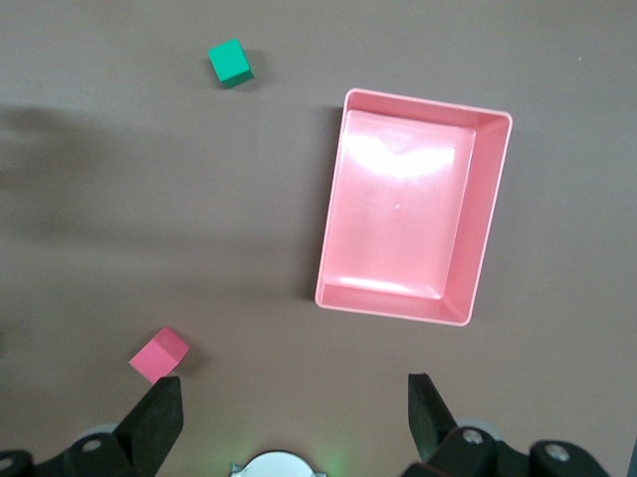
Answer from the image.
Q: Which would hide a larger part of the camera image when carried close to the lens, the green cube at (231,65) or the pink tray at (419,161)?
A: The pink tray
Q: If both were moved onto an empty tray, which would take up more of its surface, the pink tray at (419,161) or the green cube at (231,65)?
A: The pink tray
